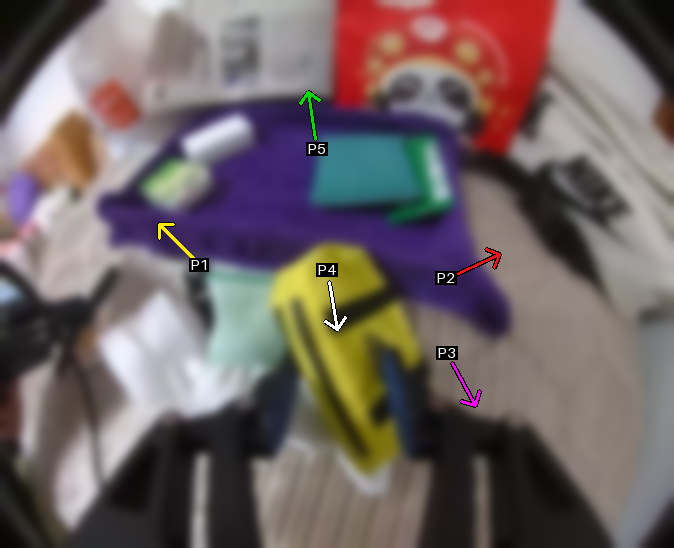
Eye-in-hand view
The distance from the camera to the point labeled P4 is 10.5cm.
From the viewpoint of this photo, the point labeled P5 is 25.0cm away.
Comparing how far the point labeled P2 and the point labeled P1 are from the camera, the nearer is the point labeled P1.
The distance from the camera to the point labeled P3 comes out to 13.8cm.
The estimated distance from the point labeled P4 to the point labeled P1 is 16.6cm.
